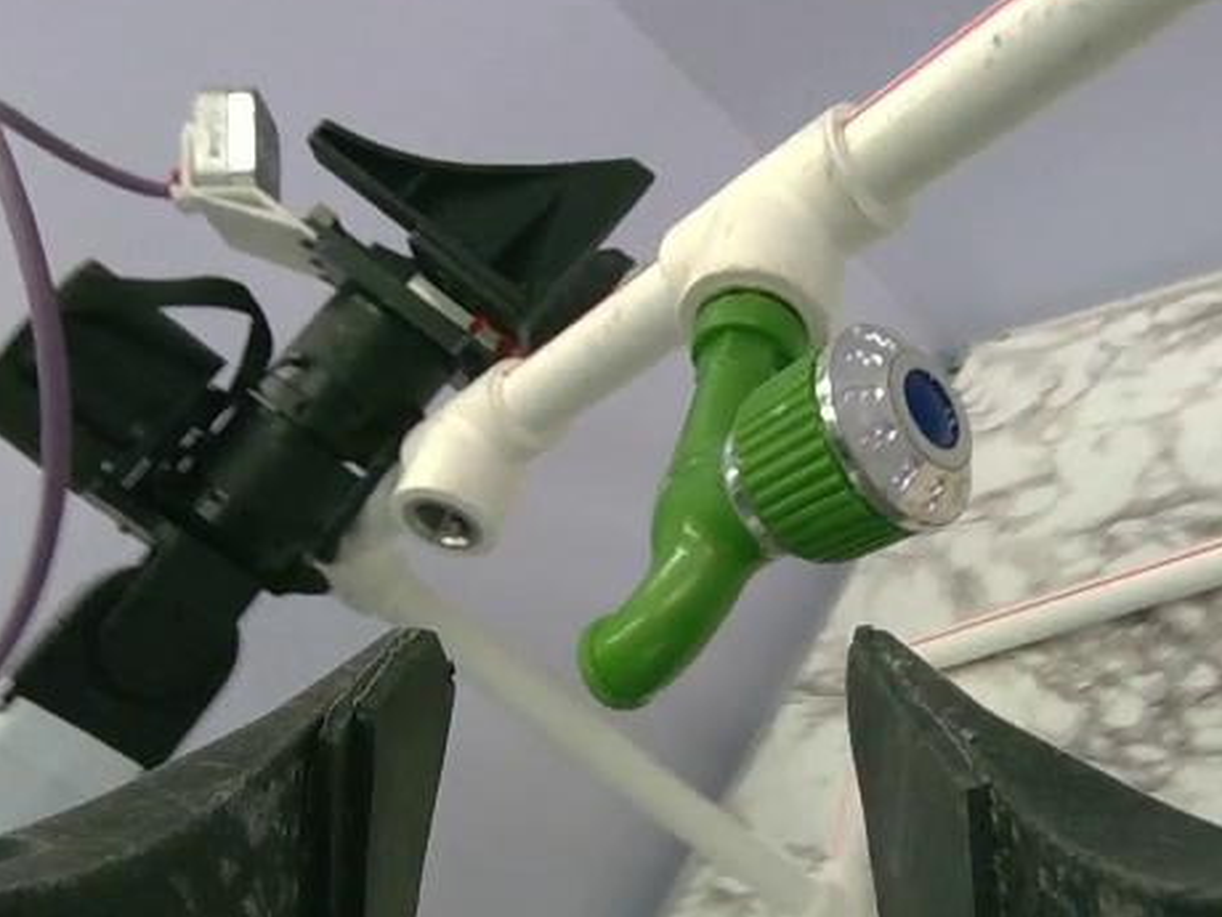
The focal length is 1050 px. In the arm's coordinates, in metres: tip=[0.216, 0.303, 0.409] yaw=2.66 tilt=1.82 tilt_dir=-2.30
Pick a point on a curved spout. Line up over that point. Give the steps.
Curved spout: at (747, 336)
Spot straight below the gripper: below the picture
Offset right in the picture ~ 0.021 m
Offset up in the picture ~ 0.108 m
Picture right, in the arm's axes = (cos(yaw), sin(yaw)) = (cos(2.66), sin(2.66)) = (-0.886, 0.463)
Picture up, in the arm's axes = (-sin(yaw), cos(yaw)) = (-0.463, -0.886)
Move = offset right * picture right + offset up * picture up = 0.021 * (-0.886, 0.463) + 0.108 * (-0.463, -0.886) = (-0.069, -0.086) m
Target = tip + move = (0.216, 0.303) + (-0.069, -0.086) = (0.147, 0.217) m
Length of the move = sqrt((-0.069)**2 + (-0.086)**2) = 0.110 m
Lined up already (within 0.02 m)? 0.110 >= 0.02, so no
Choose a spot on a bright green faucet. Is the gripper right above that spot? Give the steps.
Bright green faucet: at (819, 455)
Spot straight below the gripper: below the picture
Offset right in the picture ~ 0.031 m
Offset up in the picture ~ 0.035 m
Picture right, in the arm's axes = (cos(yaw), sin(yaw)) = (cos(2.66), sin(2.66)) = (-0.886, 0.463)
Picture up, in the arm's axes = (-sin(yaw), cos(yaw)) = (-0.463, -0.886)
Move = offset right * picture right + offset up * picture up = 0.031 * (-0.886, 0.463) + 0.035 * (-0.463, -0.886) = (-0.044, -0.017) m
Target = tip + move = (0.216, 0.303) + (-0.044, -0.017) = (0.172, 0.286) m
Length of the move = sqrt((-0.044)**2 + (-0.017)**2) = 0.047 m
Lined up (within 0.02 m)? 0.047 >= 0.02, so no
